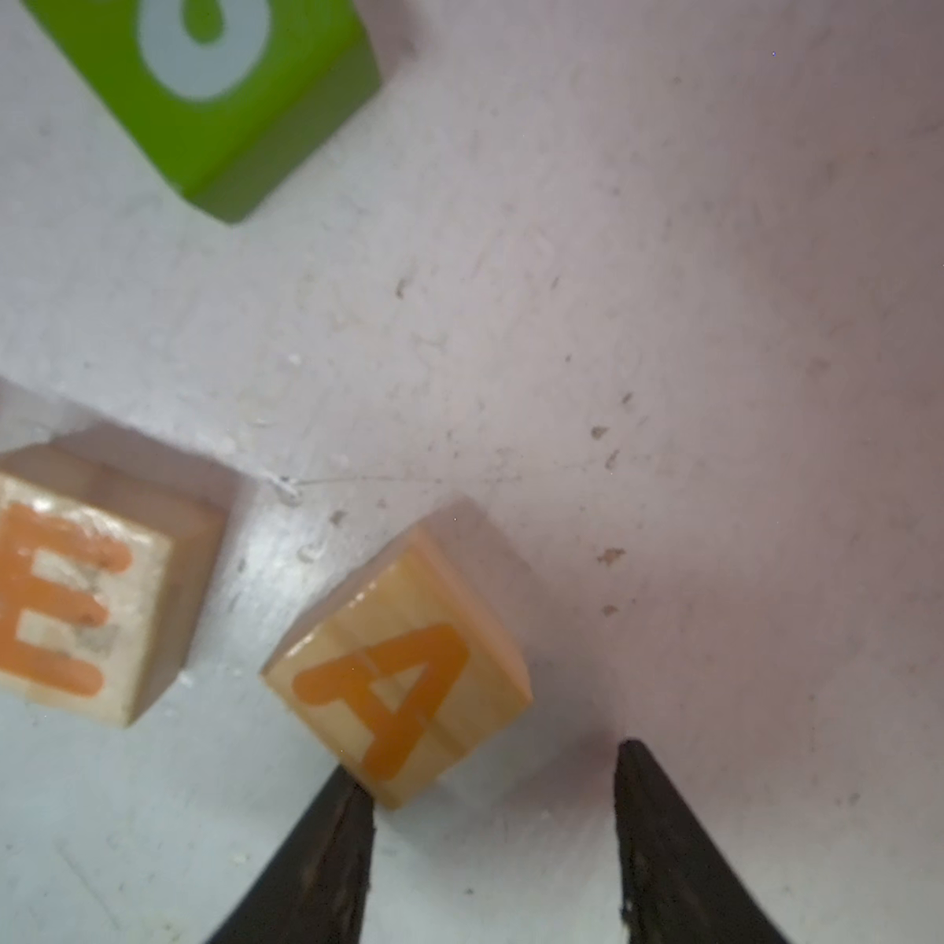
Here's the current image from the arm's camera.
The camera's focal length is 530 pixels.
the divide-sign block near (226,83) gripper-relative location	Left 3.5 cm, up 9.9 cm, forward 1.5 cm
